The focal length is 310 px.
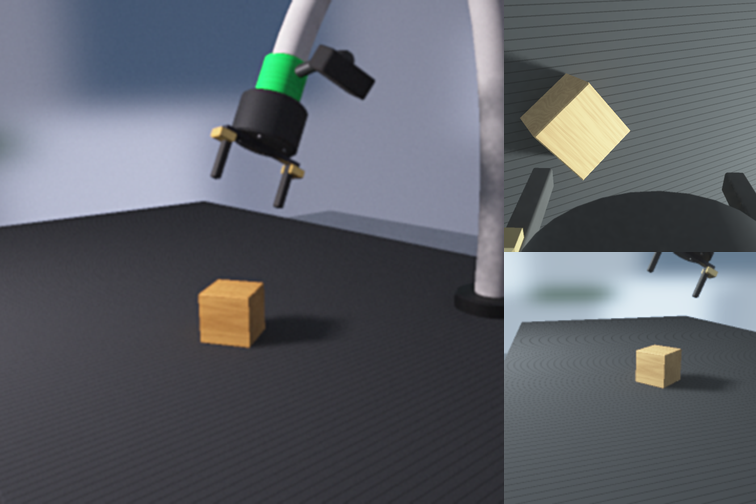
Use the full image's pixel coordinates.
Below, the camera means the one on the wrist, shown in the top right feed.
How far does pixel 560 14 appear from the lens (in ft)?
0.86

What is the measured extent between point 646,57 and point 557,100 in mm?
116

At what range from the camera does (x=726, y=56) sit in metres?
0.37

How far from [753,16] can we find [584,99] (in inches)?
10.03

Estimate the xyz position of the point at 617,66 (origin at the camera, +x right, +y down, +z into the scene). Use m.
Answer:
(-0.013, -0.059, 0.302)

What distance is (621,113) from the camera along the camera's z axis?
0.32m

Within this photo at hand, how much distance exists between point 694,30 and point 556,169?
0.683 ft

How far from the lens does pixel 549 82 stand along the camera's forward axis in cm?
27.4

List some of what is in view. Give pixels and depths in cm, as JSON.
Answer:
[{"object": "cube", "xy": [575, 124], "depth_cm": 23.5}]

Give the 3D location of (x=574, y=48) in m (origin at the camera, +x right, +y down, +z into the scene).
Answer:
(-0.051, -0.070, 0.277)

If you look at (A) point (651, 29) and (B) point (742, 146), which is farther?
(B) point (742, 146)

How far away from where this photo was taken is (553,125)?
226 mm

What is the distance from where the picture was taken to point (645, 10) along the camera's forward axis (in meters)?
0.30

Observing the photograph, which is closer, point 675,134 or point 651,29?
point 651,29

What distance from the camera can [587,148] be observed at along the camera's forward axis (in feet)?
0.81

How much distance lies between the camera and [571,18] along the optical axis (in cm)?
26.8

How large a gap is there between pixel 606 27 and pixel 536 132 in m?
0.12
